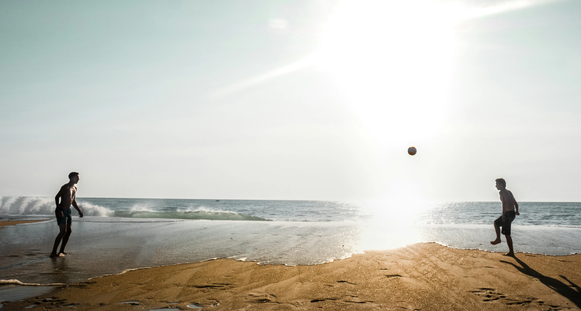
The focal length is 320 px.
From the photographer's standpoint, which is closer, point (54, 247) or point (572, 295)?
point (572, 295)

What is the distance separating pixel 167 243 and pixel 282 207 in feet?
182

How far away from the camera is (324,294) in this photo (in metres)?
4.58

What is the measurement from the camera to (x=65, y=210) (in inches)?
320

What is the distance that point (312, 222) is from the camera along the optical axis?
1962 cm

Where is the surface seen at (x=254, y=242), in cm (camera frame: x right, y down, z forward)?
(-112, 275, 1003)

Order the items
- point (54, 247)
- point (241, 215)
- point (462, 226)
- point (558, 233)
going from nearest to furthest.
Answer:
point (54, 247), point (558, 233), point (462, 226), point (241, 215)

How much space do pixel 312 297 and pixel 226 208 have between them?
2408 inches

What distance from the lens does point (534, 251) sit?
8.31 m

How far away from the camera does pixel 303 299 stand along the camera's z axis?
438 cm

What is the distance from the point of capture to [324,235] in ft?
40.1

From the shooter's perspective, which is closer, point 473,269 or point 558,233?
point 473,269

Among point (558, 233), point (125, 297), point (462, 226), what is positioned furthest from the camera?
point (462, 226)

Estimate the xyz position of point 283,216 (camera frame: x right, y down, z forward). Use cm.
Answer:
(-82, 693, 3644)

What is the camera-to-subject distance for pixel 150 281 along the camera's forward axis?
5320mm

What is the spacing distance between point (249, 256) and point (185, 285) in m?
2.65

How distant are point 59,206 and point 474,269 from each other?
960 cm

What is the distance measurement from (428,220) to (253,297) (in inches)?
965

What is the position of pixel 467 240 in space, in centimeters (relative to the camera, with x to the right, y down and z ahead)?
(587, 282, 1056)

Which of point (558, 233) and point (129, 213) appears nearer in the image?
point (558, 233)

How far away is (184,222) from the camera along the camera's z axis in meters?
19.0

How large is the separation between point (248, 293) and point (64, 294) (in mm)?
2680

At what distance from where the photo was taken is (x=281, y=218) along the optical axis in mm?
30578
